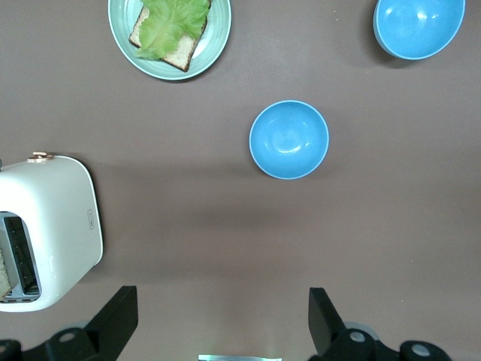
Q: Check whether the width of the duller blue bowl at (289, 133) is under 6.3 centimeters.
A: No
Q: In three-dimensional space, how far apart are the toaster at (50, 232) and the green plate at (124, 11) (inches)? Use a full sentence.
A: In the real scene, the toaster at (50, 232) and the green plate at (124, 11) are separated by 14.7 inches, point to point.
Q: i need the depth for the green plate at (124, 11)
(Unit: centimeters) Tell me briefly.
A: The green plate at (124, 11) sits 47.9 centimeters from the camera.
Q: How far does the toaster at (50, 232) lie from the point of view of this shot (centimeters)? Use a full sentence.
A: From the lens, the toaster at (50, 232) is about 42.8 centimeters away.
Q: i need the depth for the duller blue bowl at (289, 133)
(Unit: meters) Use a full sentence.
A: The duller blue bowl at (289, 133) sits 0.526 meters from the camera.
